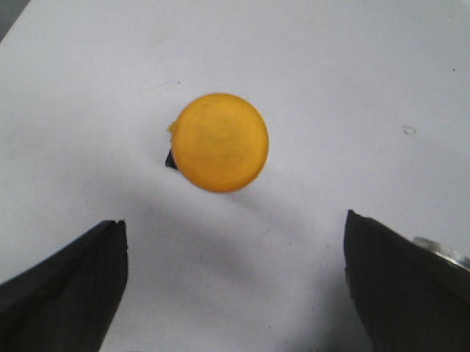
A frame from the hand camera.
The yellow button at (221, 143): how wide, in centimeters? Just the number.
3.8

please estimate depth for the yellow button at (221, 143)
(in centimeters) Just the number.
14.0

